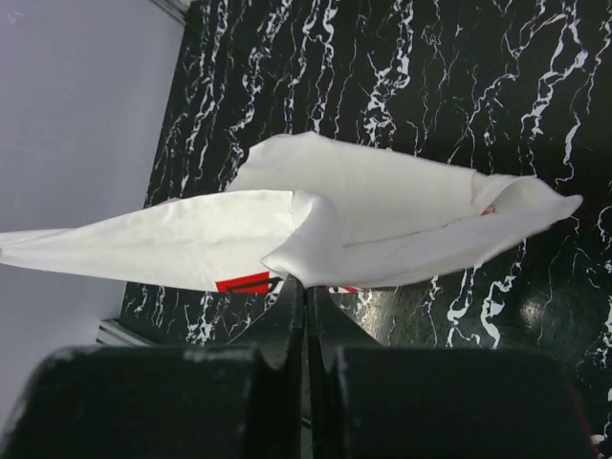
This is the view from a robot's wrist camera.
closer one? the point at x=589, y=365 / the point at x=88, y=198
The point at x=589, y=365.

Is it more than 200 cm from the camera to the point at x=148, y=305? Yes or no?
No.

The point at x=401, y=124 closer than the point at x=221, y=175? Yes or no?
Yes.

